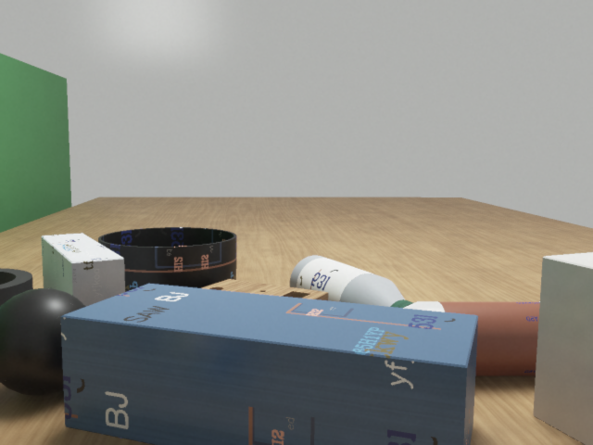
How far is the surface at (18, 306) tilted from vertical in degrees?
55
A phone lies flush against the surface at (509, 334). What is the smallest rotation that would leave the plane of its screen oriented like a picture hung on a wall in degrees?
24
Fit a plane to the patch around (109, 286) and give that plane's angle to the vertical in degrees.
0
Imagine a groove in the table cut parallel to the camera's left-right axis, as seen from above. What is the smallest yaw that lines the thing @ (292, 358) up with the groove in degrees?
20
